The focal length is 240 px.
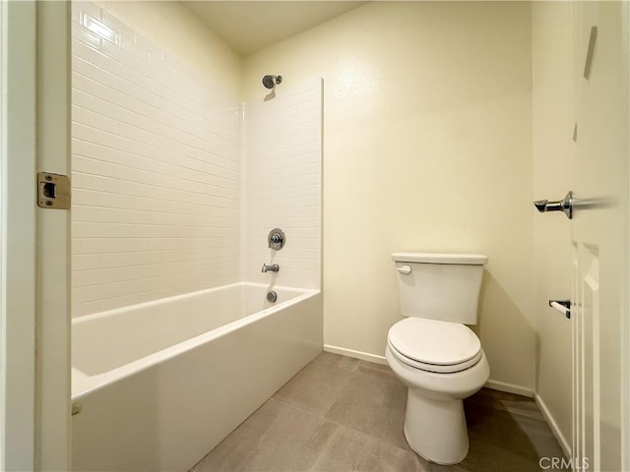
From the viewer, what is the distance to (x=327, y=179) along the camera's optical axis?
1.78 meters

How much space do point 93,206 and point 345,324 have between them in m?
1.64

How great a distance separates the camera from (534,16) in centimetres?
122

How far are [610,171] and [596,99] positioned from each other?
14cm

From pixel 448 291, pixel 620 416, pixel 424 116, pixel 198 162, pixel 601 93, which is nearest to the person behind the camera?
pixel 620 416

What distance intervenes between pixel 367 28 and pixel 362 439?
93.2 inches

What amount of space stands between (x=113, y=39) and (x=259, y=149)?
40.3 inches

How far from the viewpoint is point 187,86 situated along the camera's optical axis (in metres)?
1.67

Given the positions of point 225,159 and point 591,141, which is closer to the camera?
point 591,141

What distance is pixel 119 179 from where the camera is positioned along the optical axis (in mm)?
1325

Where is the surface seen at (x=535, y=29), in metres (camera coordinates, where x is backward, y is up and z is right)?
(-1.22, 1.05, 1.12)

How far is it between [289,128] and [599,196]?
6.10 feet

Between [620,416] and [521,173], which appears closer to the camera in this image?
[620,416]

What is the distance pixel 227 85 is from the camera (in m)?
1.99

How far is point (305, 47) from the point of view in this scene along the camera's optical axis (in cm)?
185

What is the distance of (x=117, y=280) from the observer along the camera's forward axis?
132 cm

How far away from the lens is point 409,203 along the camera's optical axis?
59.8 inches

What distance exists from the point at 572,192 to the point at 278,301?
1.70 metres

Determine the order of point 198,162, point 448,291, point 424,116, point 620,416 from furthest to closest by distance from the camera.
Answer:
1. point 198,162
2. point 424,116
3. point 448,291
4. point 620,416

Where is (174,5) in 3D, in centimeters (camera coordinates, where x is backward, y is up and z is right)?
(-158, 152, -93)

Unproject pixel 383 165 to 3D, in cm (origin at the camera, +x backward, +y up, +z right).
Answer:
(-159, 47, 46)

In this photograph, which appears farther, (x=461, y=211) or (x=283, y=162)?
(x=283, y=162)

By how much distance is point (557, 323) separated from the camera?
3.31 ft
